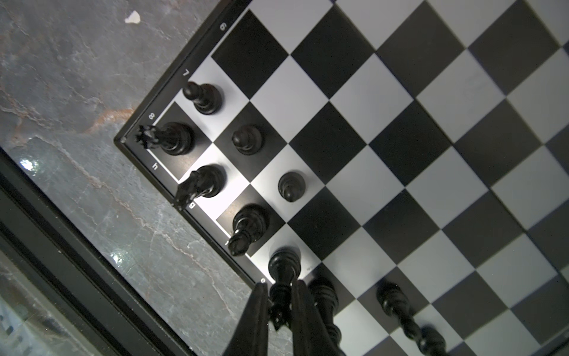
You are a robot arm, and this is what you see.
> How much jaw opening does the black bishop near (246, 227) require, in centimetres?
~1.8cm
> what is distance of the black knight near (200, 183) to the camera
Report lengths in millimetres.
~101mm
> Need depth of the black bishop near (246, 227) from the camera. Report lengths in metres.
~0.106m
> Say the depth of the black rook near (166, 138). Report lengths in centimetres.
~10.4cm
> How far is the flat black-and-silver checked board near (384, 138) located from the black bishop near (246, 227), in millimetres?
~88mm
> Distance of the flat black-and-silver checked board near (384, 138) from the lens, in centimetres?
~11.0cm
